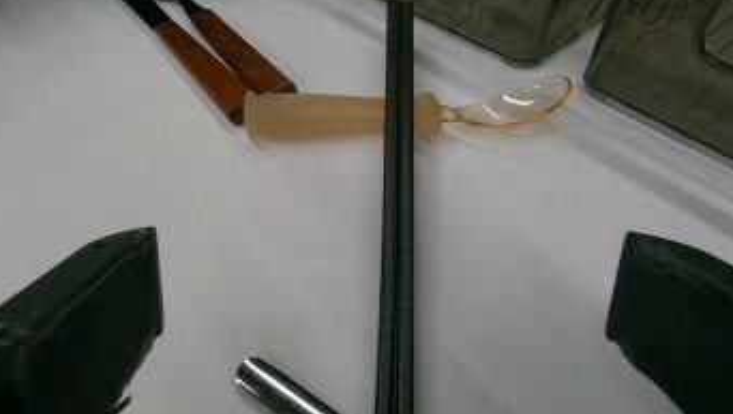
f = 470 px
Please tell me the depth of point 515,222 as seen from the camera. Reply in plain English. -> From where the picture was taken, point 515,222 is about 163 mm away.
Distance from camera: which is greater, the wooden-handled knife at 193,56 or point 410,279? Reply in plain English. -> Of the wooden-handled knife at 193,56 and point 410,279, the one farther from the camera is the wooden-handled knife at 193,56.
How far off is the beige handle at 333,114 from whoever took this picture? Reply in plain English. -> The depth of the beige handle at 333,114 is 187 mm.
